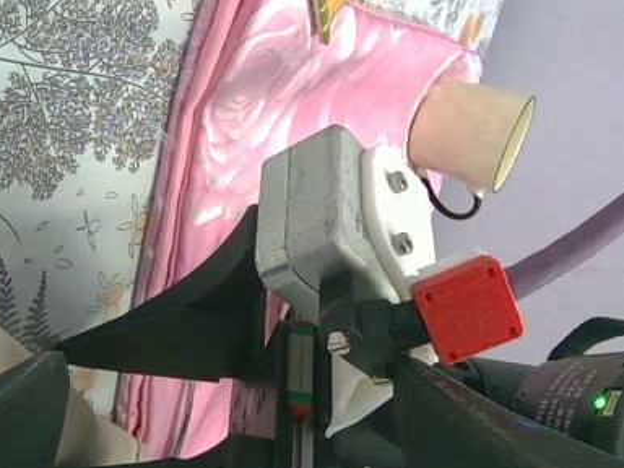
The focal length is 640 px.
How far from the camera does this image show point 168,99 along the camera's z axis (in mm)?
280

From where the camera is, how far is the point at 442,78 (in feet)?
1.98

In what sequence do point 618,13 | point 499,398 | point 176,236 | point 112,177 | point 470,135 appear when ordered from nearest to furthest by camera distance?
point 499,398, point 112,177, point 176,236, point 470,135, point 618,13

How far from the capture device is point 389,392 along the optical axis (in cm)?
17.9

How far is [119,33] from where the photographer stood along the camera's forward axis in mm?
240

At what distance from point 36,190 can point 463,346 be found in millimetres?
163

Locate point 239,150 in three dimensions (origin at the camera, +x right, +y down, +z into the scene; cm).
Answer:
(-3.8, -4.4, 33.8)

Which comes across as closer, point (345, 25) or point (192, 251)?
point (192, 251)

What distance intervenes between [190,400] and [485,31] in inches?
21.13

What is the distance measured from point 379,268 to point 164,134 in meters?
0.17

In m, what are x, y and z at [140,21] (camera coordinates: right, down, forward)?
(-0.067, -0.082, 0.248)

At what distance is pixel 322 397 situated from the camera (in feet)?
0.60

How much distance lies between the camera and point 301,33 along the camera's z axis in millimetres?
317

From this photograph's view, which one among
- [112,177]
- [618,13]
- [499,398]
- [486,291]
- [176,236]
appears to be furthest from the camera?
[618,13]

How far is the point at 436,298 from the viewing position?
0.14m

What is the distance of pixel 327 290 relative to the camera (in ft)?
0.47

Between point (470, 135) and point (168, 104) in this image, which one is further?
point (470, 135)

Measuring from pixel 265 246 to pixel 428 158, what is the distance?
481 millimetres

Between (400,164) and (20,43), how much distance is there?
0.421 feet

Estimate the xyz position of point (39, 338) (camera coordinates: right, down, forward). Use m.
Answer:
(-0.114, 0.044, 0.254)

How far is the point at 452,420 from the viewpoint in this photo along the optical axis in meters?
0.11

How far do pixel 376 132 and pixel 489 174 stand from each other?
131mm
